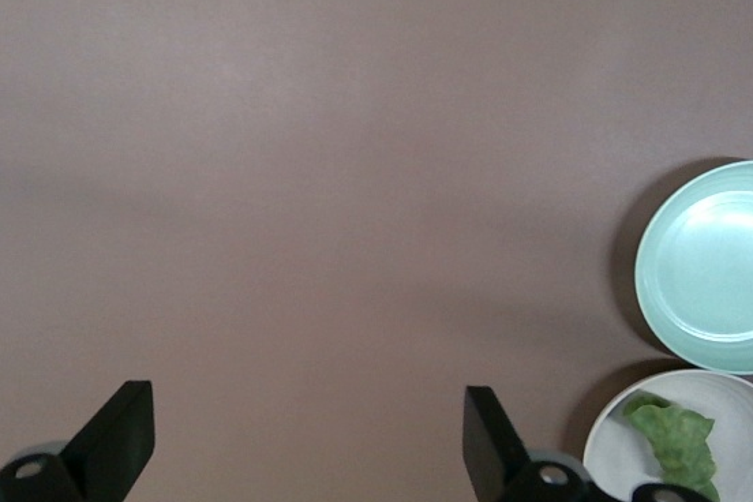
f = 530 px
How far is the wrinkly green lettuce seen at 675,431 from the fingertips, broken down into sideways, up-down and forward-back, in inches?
11.9in right, 6.2in down, 11.2in forward
